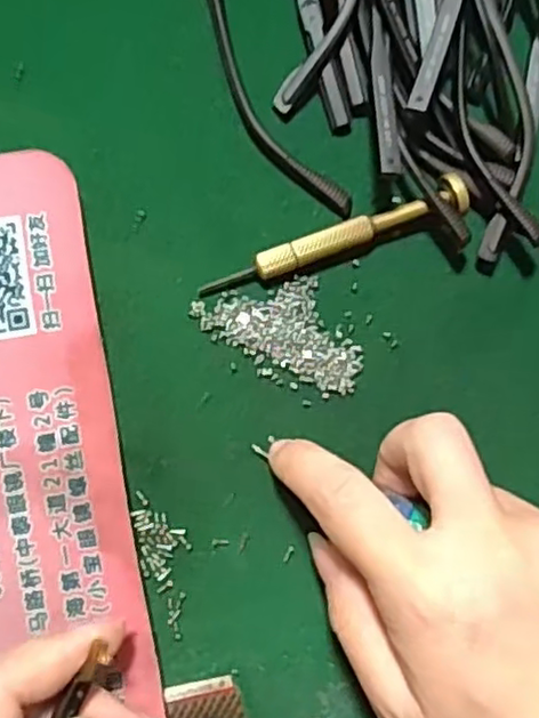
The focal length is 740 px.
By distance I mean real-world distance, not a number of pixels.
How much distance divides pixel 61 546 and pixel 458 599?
12.4cm

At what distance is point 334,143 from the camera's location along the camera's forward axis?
26.1cm

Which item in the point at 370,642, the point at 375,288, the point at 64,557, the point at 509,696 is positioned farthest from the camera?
the point at 375,288

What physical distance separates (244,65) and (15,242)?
0.099 meters

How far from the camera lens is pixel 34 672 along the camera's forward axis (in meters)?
0.196

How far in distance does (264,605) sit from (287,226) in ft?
0.426

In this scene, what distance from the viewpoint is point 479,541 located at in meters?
0.204

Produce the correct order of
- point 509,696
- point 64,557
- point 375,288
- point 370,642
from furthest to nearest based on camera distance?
point 375,288 > point 64,557 > point 370,642 > point 509,696

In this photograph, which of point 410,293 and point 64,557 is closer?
point 64,557

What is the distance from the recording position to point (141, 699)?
235 mm

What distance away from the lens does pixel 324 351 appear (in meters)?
0.256

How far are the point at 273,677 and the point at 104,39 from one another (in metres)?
0.224

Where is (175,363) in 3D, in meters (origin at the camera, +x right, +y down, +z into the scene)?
(-0.032, 0.002, 0.249)

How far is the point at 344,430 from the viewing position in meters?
0.257

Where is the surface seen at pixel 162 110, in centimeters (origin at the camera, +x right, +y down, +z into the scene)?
(-3.6, -8.5, 25.1)

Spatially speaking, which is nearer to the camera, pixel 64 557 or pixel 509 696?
pixel 509 696

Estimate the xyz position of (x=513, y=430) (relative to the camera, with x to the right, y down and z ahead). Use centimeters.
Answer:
(8.6, 2.6, 26.8)

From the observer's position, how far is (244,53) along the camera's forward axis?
254mm

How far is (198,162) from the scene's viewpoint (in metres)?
0.252

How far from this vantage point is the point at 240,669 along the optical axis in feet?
0.817

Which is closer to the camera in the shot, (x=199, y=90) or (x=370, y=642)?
(x=370, y=642)

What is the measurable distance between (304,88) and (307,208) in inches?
1.59

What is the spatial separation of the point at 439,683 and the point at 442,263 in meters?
0.139
